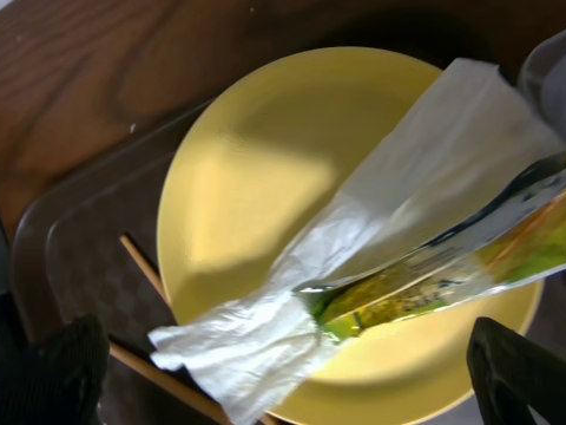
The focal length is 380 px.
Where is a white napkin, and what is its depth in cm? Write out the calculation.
Pixel: (468, 137)
Opposite edges: (198, 383), (519, 96)
Size in the image = √((519 − 198)² + (383 − 96)²) = 431 px
Real size ≈ 19.3 cm
Distance from the camera = focal length × real size ÷ size in the image = 380 × 19.3 ÷ 431 = 17.0 cm
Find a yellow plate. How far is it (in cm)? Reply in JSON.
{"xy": [290, 129], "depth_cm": 20.8}
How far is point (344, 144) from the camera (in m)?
0.20
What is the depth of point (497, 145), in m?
0.15
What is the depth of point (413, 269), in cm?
16.3
